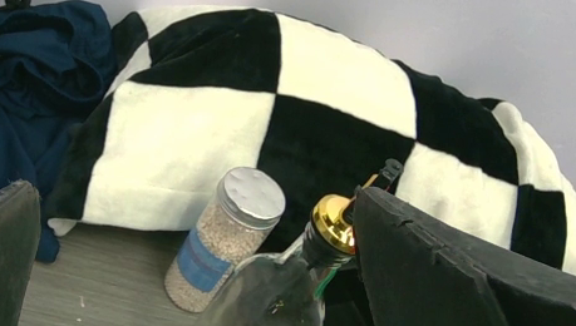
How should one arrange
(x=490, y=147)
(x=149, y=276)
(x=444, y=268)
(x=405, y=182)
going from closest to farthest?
(x=444, y=268)
(x=149, y=276)
(x=405, y=182)
(x=490, y=147)

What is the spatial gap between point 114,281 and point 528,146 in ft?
1.54

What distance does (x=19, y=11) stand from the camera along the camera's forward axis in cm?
57.0

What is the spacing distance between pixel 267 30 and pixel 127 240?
259mm

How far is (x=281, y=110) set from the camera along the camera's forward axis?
0.52 m

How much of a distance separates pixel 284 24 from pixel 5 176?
32.9 centimetres

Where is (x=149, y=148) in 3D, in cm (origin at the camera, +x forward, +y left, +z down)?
(48.0, 12.6, -1.3)

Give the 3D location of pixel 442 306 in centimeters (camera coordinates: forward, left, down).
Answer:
(10.1, -2.6, 2.5)

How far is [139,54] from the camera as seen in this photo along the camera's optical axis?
22.74 inches

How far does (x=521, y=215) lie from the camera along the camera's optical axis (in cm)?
61.0

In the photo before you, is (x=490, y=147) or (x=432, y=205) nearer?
(x=432, y=205)

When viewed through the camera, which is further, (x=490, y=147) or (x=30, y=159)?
(x=490, y=147)

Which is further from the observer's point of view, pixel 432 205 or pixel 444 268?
pixel 432 205

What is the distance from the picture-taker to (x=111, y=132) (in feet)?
1.57

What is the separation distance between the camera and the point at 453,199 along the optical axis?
581mm

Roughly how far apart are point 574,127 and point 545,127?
1.76 inches

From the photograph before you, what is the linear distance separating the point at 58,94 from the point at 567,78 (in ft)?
2.36

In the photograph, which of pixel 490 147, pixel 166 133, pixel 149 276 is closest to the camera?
pixel 166 133

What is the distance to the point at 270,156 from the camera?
51.7 cm

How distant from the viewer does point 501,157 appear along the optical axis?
24.51 inches

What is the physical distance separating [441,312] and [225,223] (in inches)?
13.92

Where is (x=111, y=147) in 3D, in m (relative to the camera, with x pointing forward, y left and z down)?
(0.475, 0.161, -0.014)

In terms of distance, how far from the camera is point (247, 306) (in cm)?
33.6
